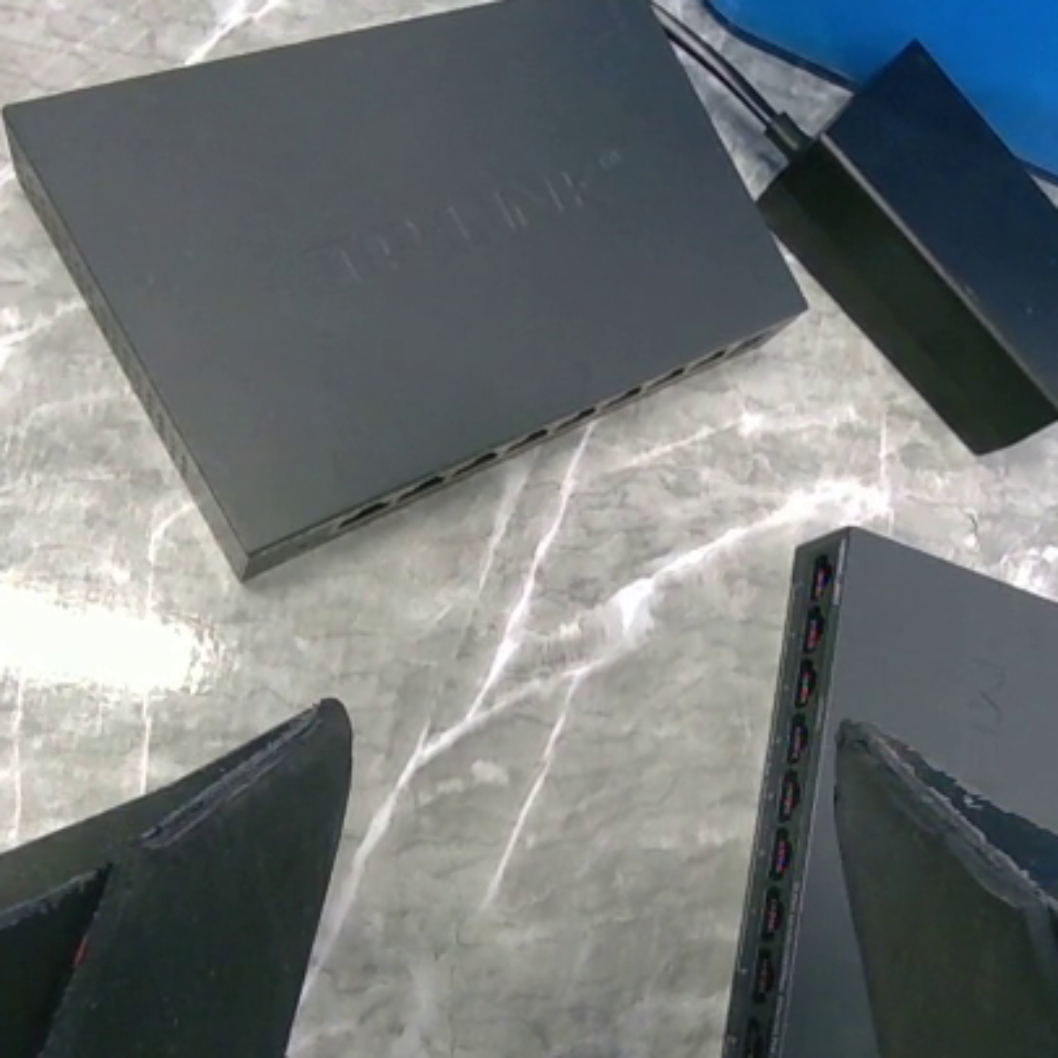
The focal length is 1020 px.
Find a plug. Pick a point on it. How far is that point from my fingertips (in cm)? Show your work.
Where the fingertips would meet: pixel (589, 737), depth ≈ 14.9 cm
Plug: pixel (908, 207), depth ≈ 27.6 cm
Forward = object depth − fingertip depth = 27.6 − 14.9 = 12.7 cm
Right of the fingertips ≈ 8.2 cm
Down from the fingertips ≈ -12.9 cm
Straight-line distance = √(forward² + right² + down²) = √(12.7² + 8.2² + (-12.9)²) = 19.9 cm
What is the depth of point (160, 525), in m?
0.22
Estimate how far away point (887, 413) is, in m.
0.31
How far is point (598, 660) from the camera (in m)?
0.25
